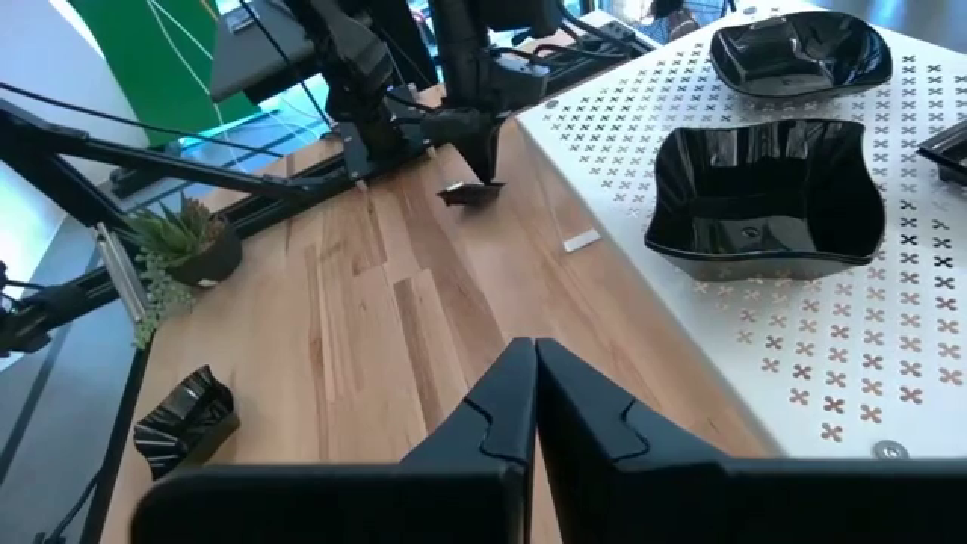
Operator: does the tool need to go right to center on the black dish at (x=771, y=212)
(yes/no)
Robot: yes
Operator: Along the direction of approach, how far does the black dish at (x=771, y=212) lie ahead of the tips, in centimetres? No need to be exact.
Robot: about 14 centimetres
